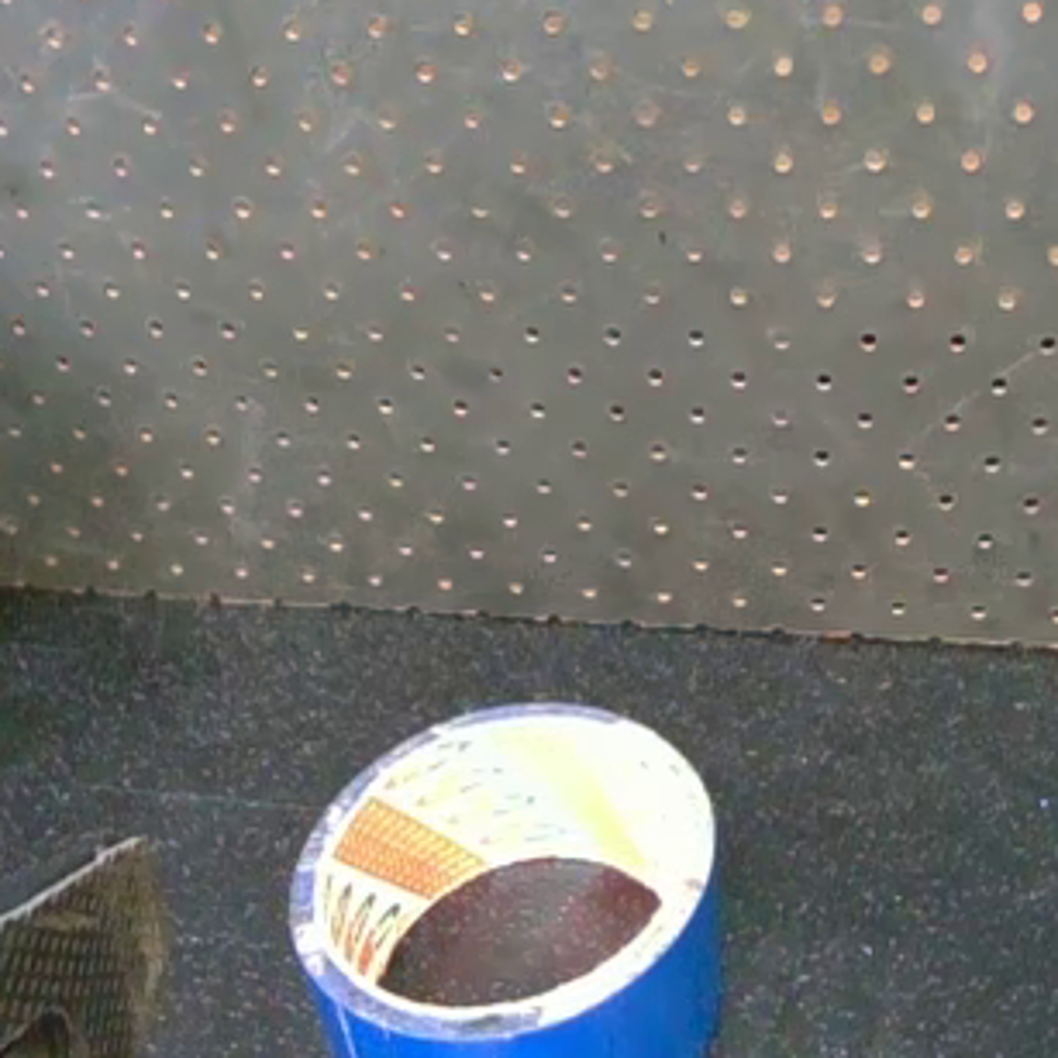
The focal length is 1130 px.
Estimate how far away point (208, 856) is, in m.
0.310
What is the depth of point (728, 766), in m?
0.331
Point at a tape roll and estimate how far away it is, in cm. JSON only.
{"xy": [515, 849], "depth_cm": 29.2}
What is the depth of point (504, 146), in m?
0.330
